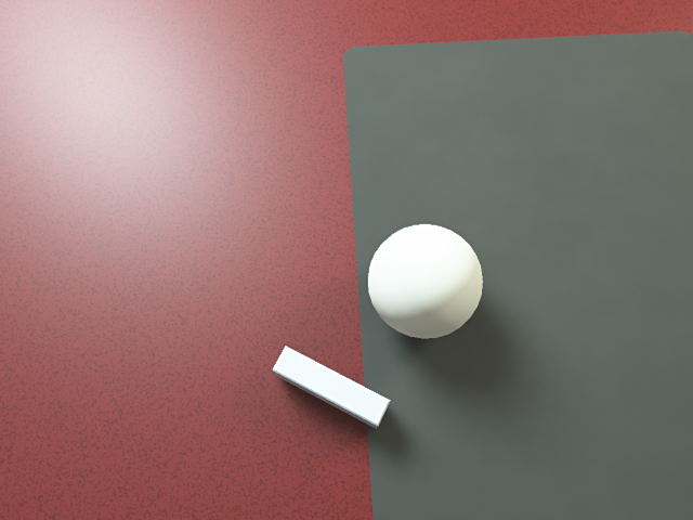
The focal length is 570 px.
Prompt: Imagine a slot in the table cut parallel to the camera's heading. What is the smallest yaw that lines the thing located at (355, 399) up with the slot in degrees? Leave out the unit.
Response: 62

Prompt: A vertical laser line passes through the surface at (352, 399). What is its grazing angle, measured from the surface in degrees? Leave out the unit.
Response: 90

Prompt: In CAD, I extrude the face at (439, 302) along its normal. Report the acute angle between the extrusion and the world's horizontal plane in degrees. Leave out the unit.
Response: 53

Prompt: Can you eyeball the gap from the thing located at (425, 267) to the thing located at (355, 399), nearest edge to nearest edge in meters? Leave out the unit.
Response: 0.031

